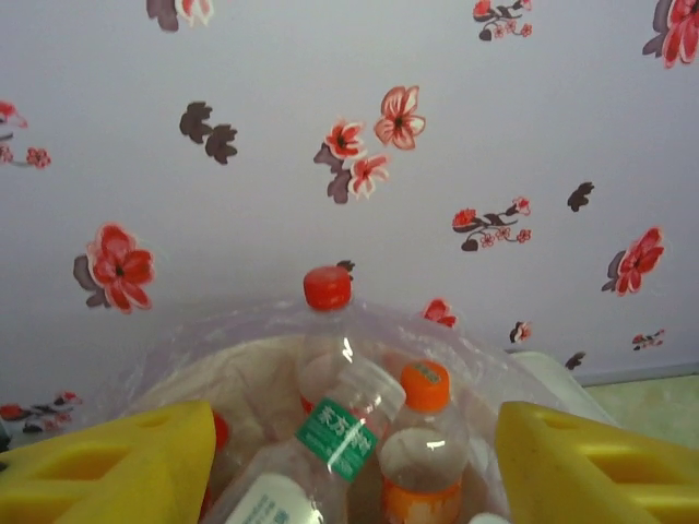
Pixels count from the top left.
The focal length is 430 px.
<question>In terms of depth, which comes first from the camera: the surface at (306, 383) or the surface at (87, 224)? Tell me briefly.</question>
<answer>Should be the surface at (306, 383).</answer>
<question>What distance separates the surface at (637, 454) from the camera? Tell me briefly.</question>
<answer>I'd say 0.068 metres.</answer>
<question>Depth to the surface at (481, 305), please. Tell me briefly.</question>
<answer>Around 0.631 metres.</answer>
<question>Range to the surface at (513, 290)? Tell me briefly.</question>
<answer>Close to 0.629 metres.</answer>
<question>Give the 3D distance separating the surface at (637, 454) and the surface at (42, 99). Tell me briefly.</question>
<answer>Estimated: 0.499 metres.</answer>
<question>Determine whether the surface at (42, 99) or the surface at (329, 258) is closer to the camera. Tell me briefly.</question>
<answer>Looks like the surface at (42, 99).</answer>
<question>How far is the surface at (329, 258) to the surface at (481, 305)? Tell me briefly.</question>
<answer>The distance is about 0.246 metres.</answer>
